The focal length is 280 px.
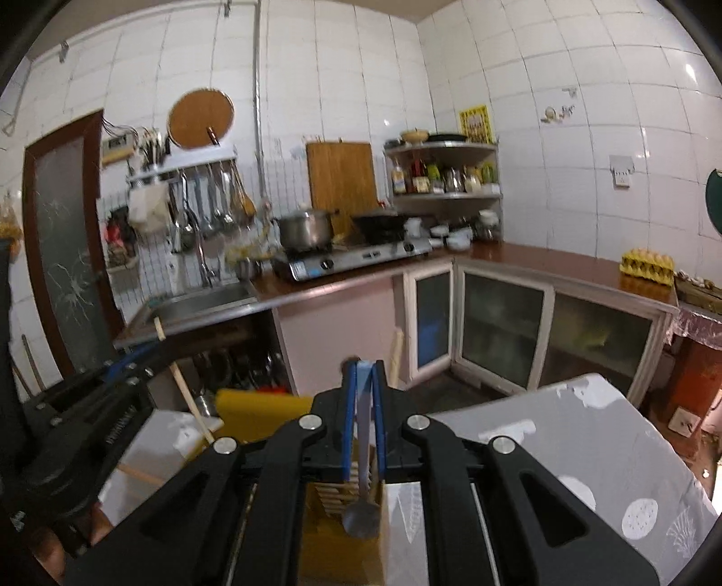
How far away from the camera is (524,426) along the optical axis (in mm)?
297

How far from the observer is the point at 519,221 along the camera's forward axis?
5.023 ft

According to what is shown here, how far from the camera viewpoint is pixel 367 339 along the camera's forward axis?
1.282 metres

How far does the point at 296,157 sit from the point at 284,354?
108.9 cm

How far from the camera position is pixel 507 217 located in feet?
5.248

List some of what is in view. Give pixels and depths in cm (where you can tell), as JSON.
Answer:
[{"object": "grey-blue spoon", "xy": [361, 519]}, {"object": "holder", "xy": [257, 413], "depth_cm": 18.0}]

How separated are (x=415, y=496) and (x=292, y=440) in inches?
10.12

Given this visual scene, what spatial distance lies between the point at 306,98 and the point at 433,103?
1.073m

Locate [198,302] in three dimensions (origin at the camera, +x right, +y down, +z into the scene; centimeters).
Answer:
(-67.6, 2.6, 100.6)

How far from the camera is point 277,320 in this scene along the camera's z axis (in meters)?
0.989

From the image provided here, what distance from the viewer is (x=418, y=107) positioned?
174.5 cm

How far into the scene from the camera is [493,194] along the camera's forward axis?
5.082 feet

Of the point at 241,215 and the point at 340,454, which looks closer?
the point at 340,454

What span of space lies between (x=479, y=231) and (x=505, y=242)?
7.67 inches

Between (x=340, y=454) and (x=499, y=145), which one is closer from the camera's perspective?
(x=340, y=454)

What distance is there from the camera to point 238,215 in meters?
1.268

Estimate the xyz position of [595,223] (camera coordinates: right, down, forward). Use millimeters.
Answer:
(1276, -397, 1082)

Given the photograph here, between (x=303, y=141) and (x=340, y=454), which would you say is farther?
(x=303, y=141)
